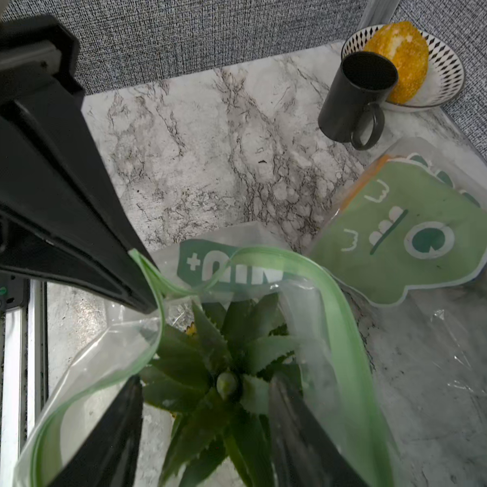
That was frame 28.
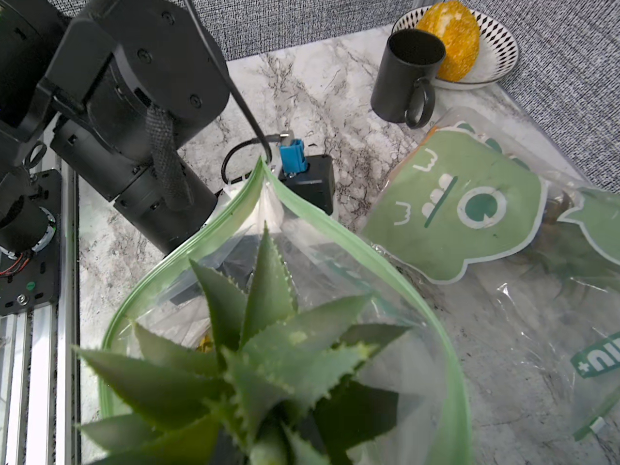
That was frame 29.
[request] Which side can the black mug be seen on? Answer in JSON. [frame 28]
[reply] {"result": "right"}
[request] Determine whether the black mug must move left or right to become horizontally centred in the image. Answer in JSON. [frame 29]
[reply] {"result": "left"}
